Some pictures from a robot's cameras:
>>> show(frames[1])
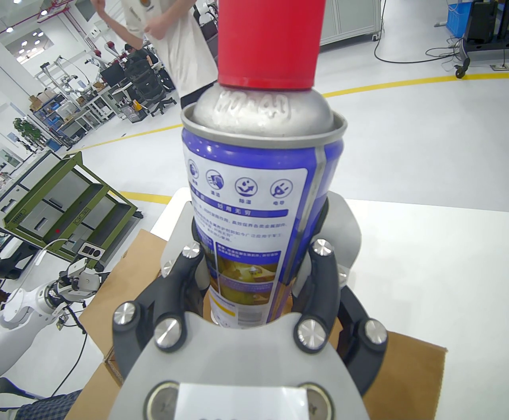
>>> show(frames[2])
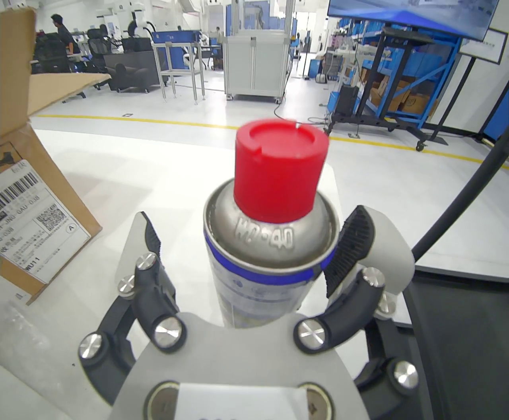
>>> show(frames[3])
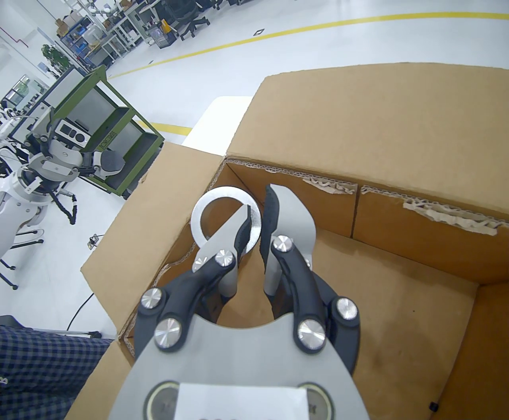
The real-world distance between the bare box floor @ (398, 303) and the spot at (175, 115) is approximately 245 centimetres.
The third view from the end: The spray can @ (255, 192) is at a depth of 6 centimetres.
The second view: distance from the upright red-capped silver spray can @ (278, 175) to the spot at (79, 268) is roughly 29 centimetres
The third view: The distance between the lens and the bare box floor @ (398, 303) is 22 centimetres.
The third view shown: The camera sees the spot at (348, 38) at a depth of 143 centimetres.
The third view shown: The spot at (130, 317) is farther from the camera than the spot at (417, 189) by 7 centimetres.
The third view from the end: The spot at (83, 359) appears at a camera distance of 119 centimetres.
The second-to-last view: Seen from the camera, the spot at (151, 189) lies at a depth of 35 centimetres.
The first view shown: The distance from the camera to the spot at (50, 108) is 438 centimetres.
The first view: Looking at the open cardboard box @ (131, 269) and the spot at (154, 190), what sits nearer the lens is the open cardboard box @ (131, 269).
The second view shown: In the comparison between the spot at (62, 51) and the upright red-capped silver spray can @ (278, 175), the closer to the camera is the upright red-capped silver spray can @ (278, 175).
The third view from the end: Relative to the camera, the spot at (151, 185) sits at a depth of 229 centimetres.
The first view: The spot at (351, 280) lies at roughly 37 centimetres from the camera.
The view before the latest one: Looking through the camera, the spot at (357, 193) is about 127 centimetres away.
